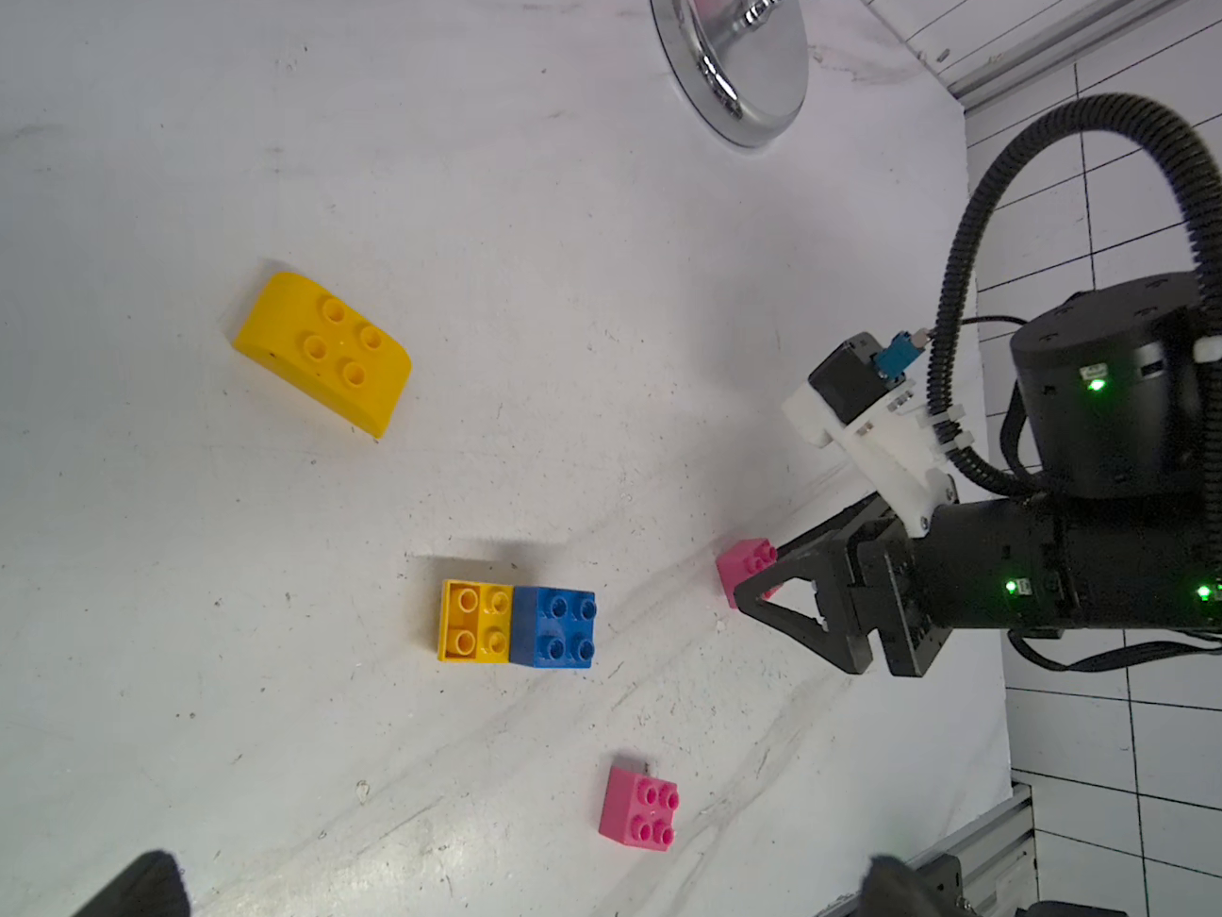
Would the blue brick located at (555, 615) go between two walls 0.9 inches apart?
No.
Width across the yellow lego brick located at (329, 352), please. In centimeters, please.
Around 3.5 centimeters, I'd say.
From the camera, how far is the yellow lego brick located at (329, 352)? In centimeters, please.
23.8 centimeters.
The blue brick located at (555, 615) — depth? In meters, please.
About 0.268 meters.
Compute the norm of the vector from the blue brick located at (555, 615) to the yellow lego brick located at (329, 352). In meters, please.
It's about 0.133 meters.
